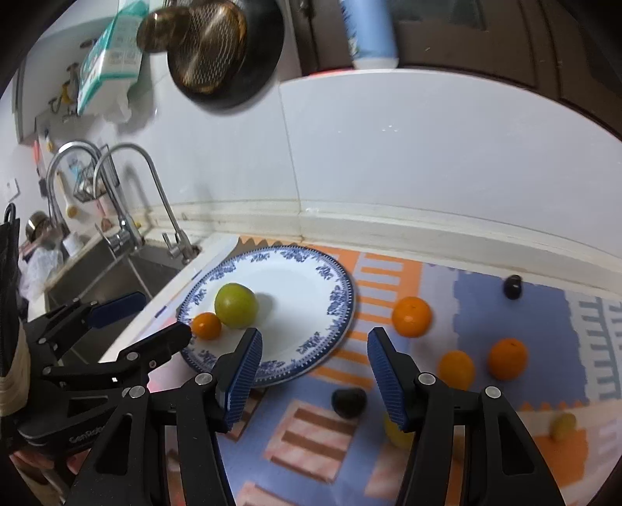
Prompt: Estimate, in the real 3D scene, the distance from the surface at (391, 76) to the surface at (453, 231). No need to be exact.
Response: 21 centimeters

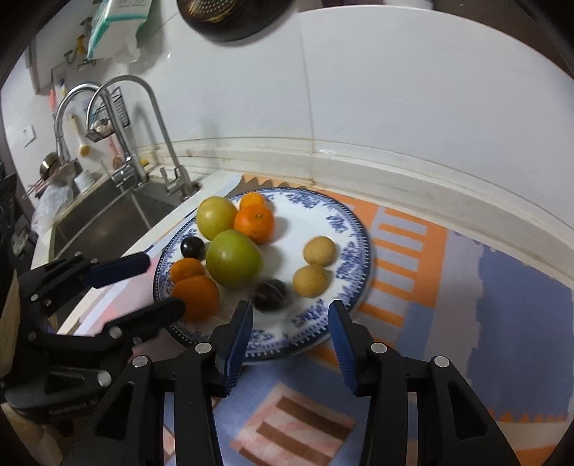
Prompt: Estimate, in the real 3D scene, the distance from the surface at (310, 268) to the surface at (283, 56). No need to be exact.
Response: 26 centimeters

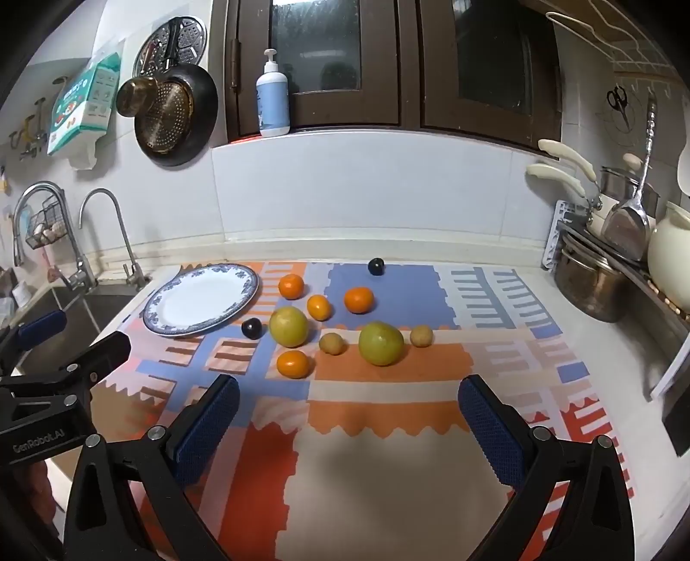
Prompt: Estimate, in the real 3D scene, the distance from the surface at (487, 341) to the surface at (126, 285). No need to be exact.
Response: 77 centimeters

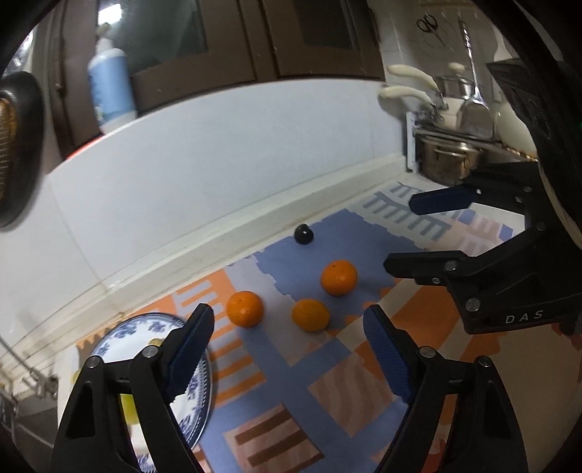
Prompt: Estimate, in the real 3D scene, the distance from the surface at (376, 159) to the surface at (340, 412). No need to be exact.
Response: 49 centimeters

